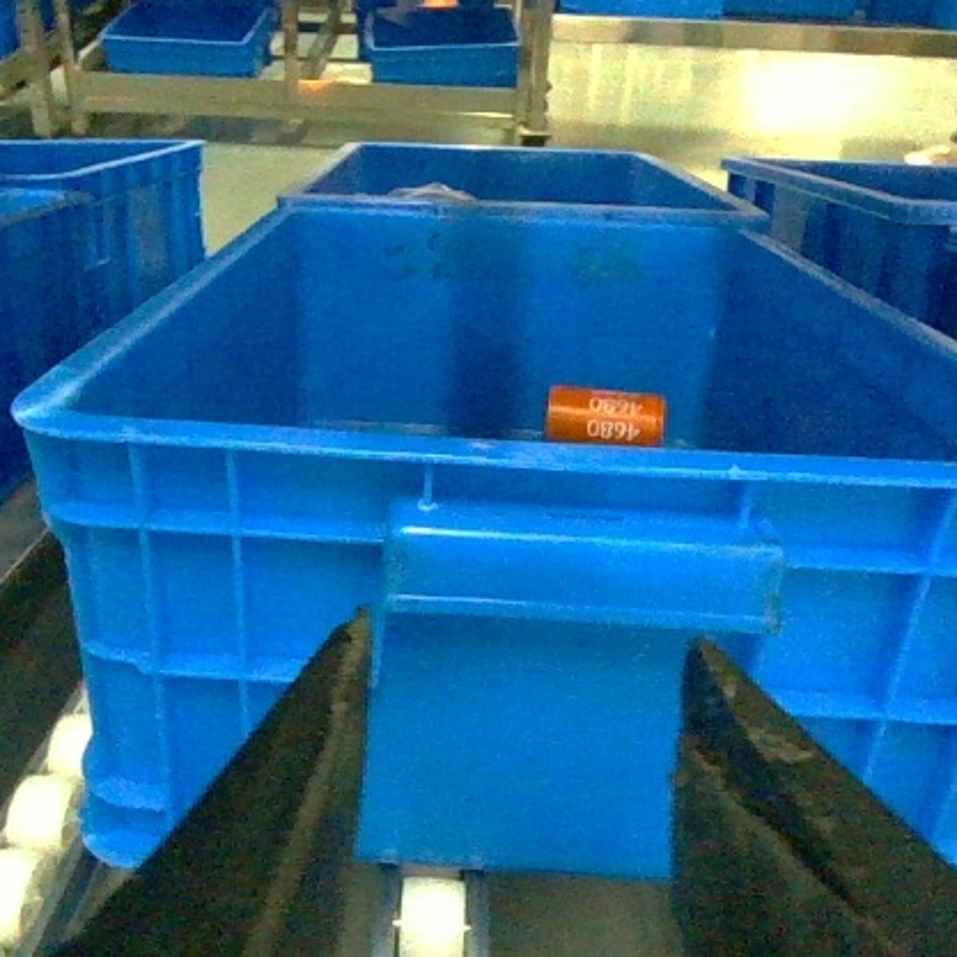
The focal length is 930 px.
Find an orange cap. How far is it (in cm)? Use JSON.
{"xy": [586, 416], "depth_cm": 61.9}
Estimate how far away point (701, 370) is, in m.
0.64
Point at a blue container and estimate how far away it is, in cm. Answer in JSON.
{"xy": [244, 446], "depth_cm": 23.9}
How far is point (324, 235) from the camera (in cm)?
63.3
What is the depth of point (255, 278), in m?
0.52
